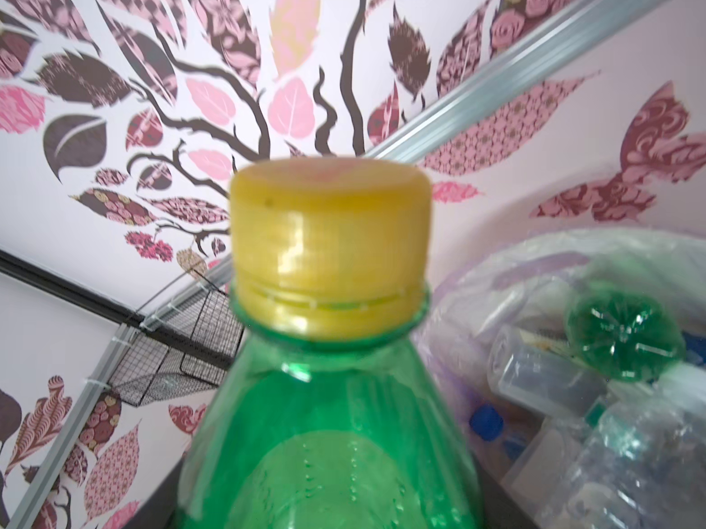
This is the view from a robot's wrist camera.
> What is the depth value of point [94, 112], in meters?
0.335 meters
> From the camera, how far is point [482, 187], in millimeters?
404 millimeters
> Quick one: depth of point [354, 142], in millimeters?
358 millimeters
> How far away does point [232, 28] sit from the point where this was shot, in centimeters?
26.8 centimeters
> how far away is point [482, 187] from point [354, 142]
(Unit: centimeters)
17.6 centimeters
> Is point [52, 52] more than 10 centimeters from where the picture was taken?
Yep
